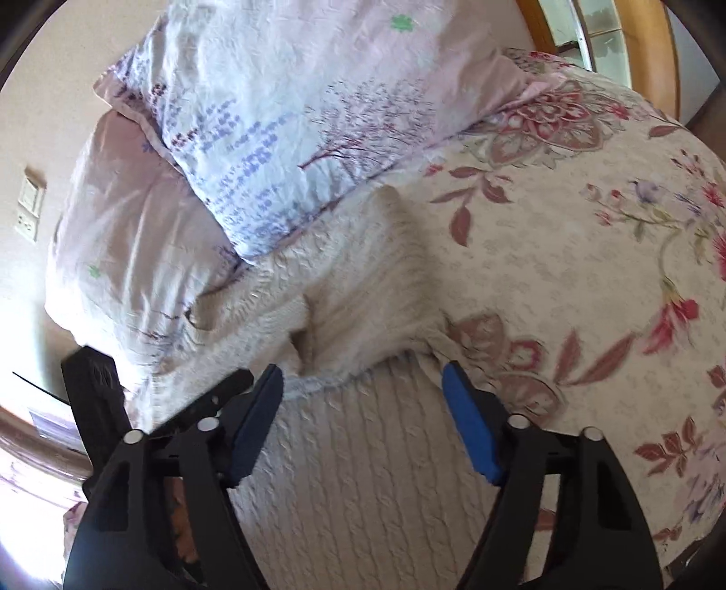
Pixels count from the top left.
Which is at a greater distance from the camera, the spot at (224, 106) or the spot at (174, 263)? -> spot at (174, 263)
Has the spot at (183, 471) got more than 2.2 centimetres of space between it and the camera? True or false? -> True.
The spot at (251, 336): how much farther than the spot at (382, 53)? Report lengths in cm. -> 9.9
Which is the far one, the spot at (417, 188) or the spot at (276, 528)? -> spot at (417, 188)
